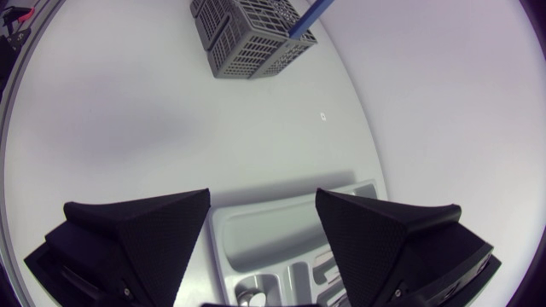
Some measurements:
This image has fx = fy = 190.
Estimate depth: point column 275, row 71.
Close to 345 millimeters.
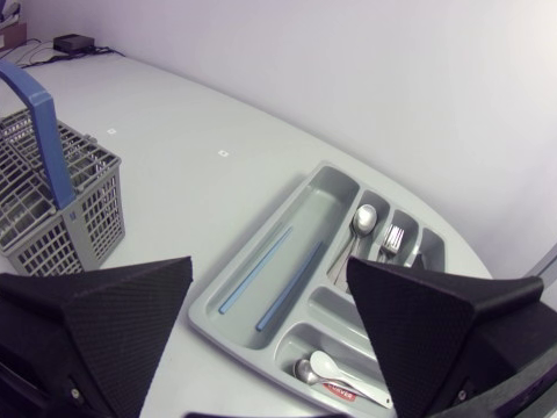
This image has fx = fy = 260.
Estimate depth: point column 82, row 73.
Close to 574 millimeters.
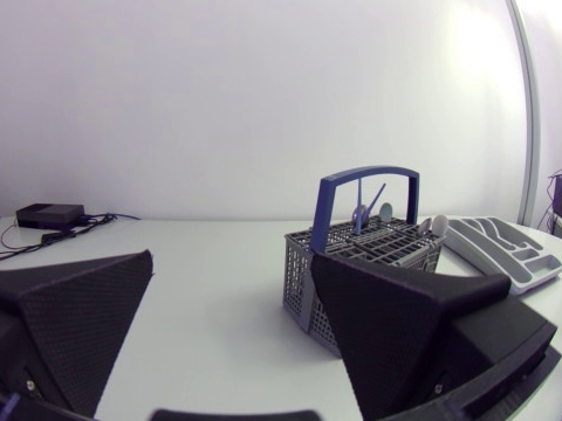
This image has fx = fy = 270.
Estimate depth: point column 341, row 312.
Close to 84 millimeters.
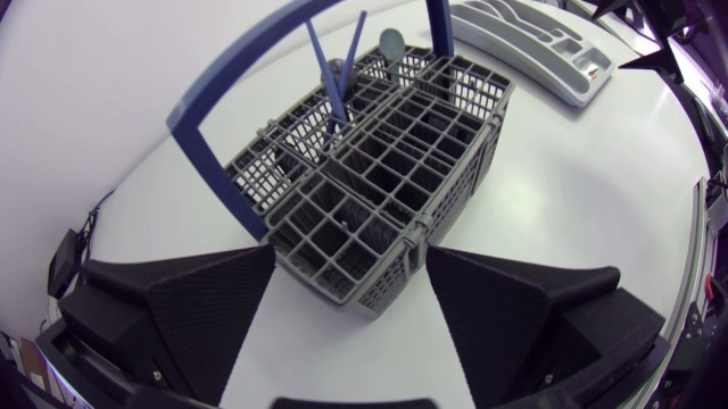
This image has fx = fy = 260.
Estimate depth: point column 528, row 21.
Close to 443 millimeters.
